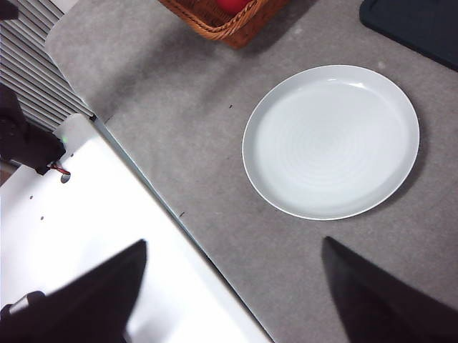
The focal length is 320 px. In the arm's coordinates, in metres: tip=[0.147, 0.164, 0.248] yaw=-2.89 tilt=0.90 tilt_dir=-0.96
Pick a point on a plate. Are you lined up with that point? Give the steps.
Plate: at (331, 138)
Going straight down, the gripper lands at: (327, 297)
Error right in the picture ≈ 0.026 m
Error up in the picture ≈ 0.165 m
Picture right, in the arm's axes = (cos(yaw), sin(yaw)) = (cos(-2.89), sin(-2.89)) = (-0.969, -0.249)
Picture up, in the arm's axes = (-sin(yaw), cos(yaw)) = (0.249, -0.969)
Move = error right * picture right + error up * picture up = 0.026 * (-0.969, -0.249) + 0.165 * (0.249, -0.969) = (0.016, -0.166) m
Target = tip + move = (0.147, 0.164) + (0.016, -0.166) = (0.163, -0.002) m
Length of the move = sqrt(0.016^2 + (-0.166)^2) = 0.167 m
Lined up (within 0.02 m)? 0.167 >= 0.02, so no
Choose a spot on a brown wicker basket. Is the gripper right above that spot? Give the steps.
Brown wicker basket: at (212, 30)
Going straight down, the gripper lands at: (327, 297)
Error right in the picture ≈ -0.095 m
Error up in the picture ≈ 0.313 m
Picture right, in the arm's axes = (cos(yaw), sin(yaw)) = (cos(-2.89), sin(-2.89)) = (-0.969, -0.249)
Picture up, in the arm's axes = (-sin(yaw), cos(yaw)) = (0.249, -0.969)
Move = error right * picture right + error up * picture up = -0.095 * (-0.969, -0.249) + 0.313 * (0.249, -0.969) = (0.170, -0.280) m
Target = tip + move = (0.147, 0.164) + (0.170, -0.280) = (0.317, -0.116) m
Length of the move = sqrt(0.170^2 + (-0.280)^2) = 0.328 m
Lined up (within 0.02 m)? 0.328 >= 0.02, so no
